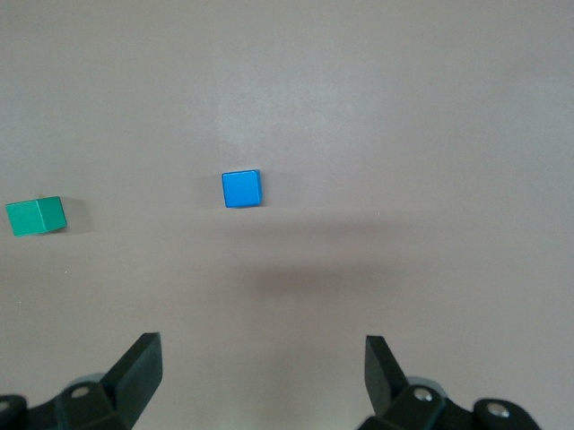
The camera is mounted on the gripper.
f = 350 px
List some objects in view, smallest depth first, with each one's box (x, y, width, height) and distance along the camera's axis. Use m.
1. blue cube: [222, 170, 41, 38]; 0.495 m
2. green cube: [6, 196, 61, 40]; 0.505 m

